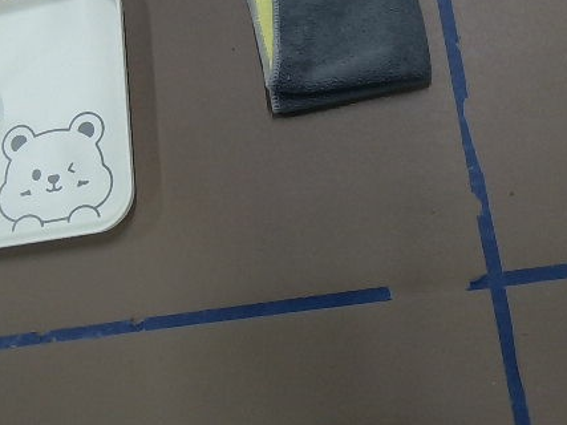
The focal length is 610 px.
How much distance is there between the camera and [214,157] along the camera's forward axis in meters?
0.478

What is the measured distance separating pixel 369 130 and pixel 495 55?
4.18 inches

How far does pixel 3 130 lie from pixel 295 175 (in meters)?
0.257

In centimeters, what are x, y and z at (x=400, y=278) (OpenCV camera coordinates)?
(8.2, 4.6, 43.5)

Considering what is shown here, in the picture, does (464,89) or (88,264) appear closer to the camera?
(464,89)

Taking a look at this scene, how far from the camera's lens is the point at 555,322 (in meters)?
0.411

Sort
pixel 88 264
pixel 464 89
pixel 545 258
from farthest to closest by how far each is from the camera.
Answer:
pixel 88 264
pixel 464 89
pixel 545 258

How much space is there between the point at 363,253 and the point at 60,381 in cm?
25.1

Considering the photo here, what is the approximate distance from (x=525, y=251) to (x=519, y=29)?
162 millimetres

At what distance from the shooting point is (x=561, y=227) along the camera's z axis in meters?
0.419

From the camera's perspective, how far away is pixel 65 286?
0.485 meters

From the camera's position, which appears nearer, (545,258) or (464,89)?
(545,258)

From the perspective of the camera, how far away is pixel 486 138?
17.27 inches

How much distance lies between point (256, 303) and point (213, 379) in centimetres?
6.3

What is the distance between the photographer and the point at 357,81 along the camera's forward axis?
1.472 ft

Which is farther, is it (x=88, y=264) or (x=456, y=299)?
(x=88, y=264)

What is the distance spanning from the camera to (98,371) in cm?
46.9

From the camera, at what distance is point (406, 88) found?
45.6cm

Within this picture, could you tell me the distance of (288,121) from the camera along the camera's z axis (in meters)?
0.471

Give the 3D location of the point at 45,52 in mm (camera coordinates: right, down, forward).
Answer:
(-205, -138, 522)

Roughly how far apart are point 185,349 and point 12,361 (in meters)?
0.144

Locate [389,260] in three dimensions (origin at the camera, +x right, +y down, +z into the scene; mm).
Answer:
(75, 34, 438)

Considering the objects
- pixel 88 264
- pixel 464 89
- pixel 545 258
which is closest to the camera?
pixel 545 258
